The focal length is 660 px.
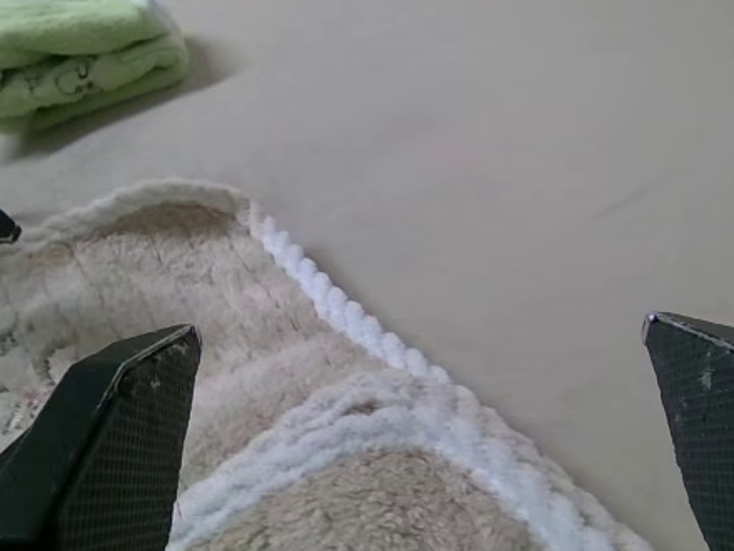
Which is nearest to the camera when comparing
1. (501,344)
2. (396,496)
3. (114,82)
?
(396,496)

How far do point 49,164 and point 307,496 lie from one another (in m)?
0.313

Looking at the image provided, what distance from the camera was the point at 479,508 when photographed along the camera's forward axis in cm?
12.1

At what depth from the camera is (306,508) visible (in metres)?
0.126

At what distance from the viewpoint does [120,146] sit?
36.4 cm

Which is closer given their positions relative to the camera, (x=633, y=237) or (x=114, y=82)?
(x=633, y=237)

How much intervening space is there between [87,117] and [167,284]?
25.2 centimetres

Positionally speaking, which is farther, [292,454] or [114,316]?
[114,316]

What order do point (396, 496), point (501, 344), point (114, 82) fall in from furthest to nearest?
point (114, 82), point (501, 344), point (396, 496)

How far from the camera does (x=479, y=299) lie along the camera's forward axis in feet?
0.631

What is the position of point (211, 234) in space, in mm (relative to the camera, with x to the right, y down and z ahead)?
(-53, -14, 226)

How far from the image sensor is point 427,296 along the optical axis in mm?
200

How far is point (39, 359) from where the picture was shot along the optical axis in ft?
0.626

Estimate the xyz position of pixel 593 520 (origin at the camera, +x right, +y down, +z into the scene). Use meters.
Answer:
(0.040, 0.044, 0.116)

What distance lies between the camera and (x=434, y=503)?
0.123m

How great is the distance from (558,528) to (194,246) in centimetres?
15.1

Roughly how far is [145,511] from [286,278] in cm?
13.3

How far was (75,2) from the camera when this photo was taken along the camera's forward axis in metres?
0.405

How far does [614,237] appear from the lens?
197 mm

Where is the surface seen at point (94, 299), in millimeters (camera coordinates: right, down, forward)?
(-85, 8, 205)

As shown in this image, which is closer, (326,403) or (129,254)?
(326,403)

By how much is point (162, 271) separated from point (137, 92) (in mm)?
243

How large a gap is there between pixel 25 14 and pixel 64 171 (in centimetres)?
10.3
